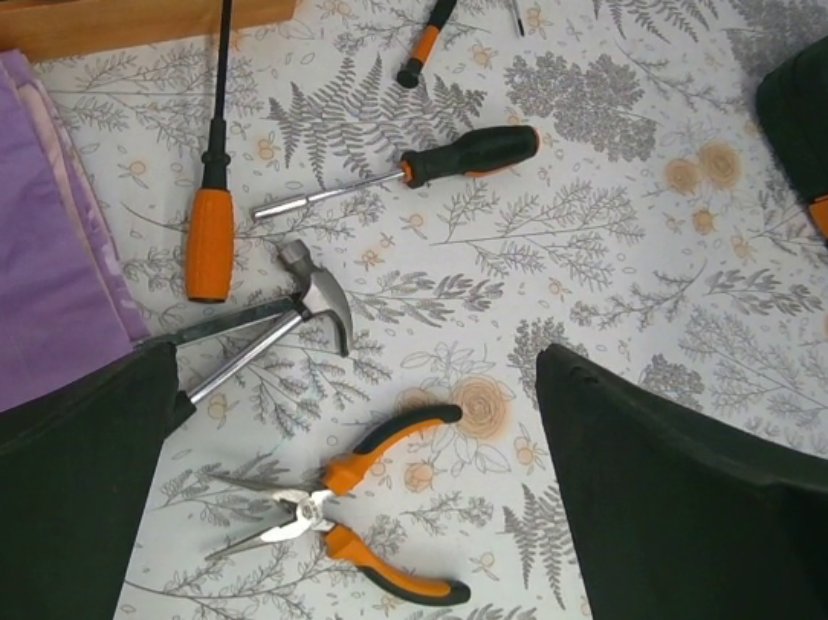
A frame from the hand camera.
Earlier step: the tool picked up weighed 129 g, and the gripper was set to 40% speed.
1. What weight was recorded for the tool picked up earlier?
The recorded weight was 129 g.
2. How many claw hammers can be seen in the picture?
There is one claw hammer.
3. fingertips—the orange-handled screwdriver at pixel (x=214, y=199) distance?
It's 20.9 cm.
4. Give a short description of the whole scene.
Several hand tools, many with orange and dark handles, are spread over a pale surface with a grey and orange plant pattern. Purple fabric lies at the left, and part of a wooden object shows at the top left. Two dark gripper fingers reach in from the lower sides.
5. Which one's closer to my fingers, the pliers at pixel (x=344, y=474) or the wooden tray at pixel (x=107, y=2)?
closer: the pliers
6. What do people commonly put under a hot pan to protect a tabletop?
A trivet or heat mat
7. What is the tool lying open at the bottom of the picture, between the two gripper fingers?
It is a pair of long-nosed pliers.
